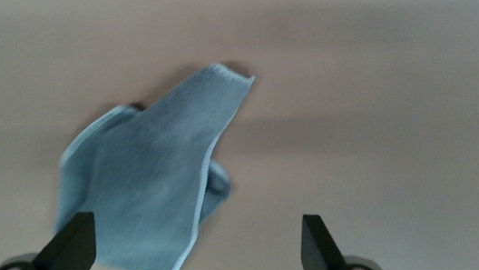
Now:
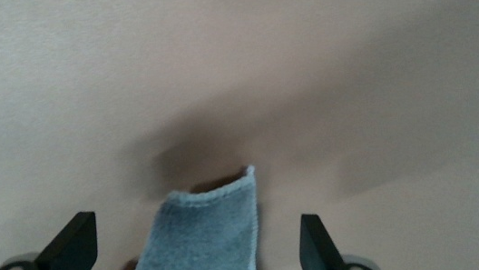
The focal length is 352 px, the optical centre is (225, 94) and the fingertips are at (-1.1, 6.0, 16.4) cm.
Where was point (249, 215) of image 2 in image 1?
[238, 103]
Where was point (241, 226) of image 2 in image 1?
[229, 107]
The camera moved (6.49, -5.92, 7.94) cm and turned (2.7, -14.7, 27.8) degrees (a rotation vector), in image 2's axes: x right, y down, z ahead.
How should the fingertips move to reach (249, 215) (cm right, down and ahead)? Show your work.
Same point in image 1: (238, 103)
Lens distortion: small
With the camera's turn undone = (238, 103) rotated by (-2.7, 14.7, -27.8) degrees = (335, 90)
Shift in y = 90 − 215 = -125 px
Pixels from centre = 90 − 94 = -4 px
Depth = (focal length × move down − pixels from centre × move ahead) ÷ shift = (352 × (-5.92) − (-4) × 7.94) ÷ (-125) = (-2083.84 − (-31.76)) ÷ (-125) = -2052.08 ÷ (-125) = 16.4 cm
Right of the camera = (x − centre x) × depth ÷ focal length = (249 − 225) × 16.4 ÷ 352 = 1.1 cm
Down from the camera = (y − centre y) × depth ÷ focal length = (215 − 94) × 16.4 ÷ 352 = 5.6 cm
Offset = (right, down, depth) − fingertips = (1.1, 5.6, 16.4) − (-1.1, 6.0, 16.4) = (2.2, -0.4, 0.0) cm
Between the fingers? maybe
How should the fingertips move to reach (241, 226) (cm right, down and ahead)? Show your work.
Same point in image 1: (229, 107)
Lens distortion: small
With the camera's turn undone = (229, 107) rotated by (-2.7, 14.7, -27.8) degrees = (328, 98)
Shift in y = 98 − 226 = -128 px
Pixels from centre = 98 − 94 = 4 px
Depth = (focal length × move down − pixels from centre × move ahead) ÷ shift = (352 × (-5.92) − 4 × 7.94) ÷ (-128) = (-2083.84 − 31.76) ÷ (-128) = -2115.6 ÷ (-128) = 16.5 cm
Right of the camera = (x − centre x) × depth ÷ focal length = (241 − 225) × 16.5 ÷ 352 = 0.8 cm
Down from the camera = (y − centre y) × depth ÷ focal length = (226 − 94) × 16.5 ÷ 352 = 6.2 cm
Offset = (right, down, depth) − fingertips = (0.8, 6.2, 16.5) − (-1.1, 6.0, 16.4) = (1.9, 0.2, 0.1) cm
Between the fingers? yes
